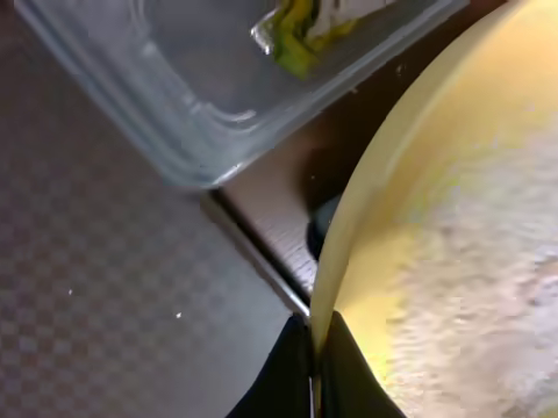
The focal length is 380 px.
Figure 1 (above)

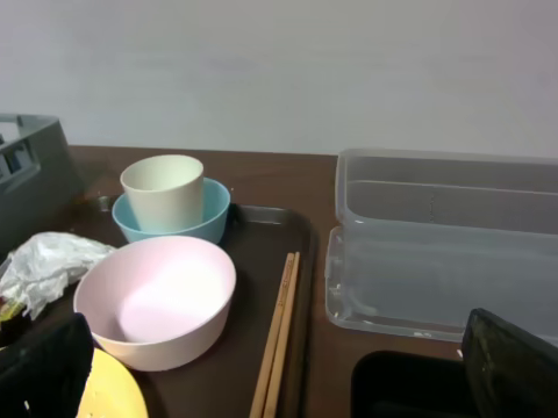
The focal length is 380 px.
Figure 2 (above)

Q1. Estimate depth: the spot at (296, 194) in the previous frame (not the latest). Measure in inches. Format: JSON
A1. {"result_in": 10.7}

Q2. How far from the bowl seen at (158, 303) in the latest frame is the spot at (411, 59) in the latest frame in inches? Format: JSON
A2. {"result_in": 18.0}

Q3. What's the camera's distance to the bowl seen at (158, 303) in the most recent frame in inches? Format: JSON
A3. {"result_in": 12.7}

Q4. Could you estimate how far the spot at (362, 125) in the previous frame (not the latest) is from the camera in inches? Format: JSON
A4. {"result_in": 10.3}

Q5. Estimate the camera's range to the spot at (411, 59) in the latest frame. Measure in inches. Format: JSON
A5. {"result_in": 20.7}

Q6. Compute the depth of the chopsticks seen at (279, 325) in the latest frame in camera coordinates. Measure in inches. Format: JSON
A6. {"result_in": 11.8}

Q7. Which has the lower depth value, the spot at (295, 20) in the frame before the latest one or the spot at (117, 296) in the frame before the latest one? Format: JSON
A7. {"result": "spot at (295, 20) in the frame before the latest one"}

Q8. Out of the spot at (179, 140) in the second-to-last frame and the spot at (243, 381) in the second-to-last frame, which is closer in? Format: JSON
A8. {"result": "spot at (179, 140) in the second-to-last frame"}

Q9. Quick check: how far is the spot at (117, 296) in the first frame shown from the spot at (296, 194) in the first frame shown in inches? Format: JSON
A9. {"result_in": 6.1}

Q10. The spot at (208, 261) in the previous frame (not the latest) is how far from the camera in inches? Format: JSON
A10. {"result_in": 11.2}

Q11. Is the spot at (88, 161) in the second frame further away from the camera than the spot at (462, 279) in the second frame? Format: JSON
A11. {"result": true}

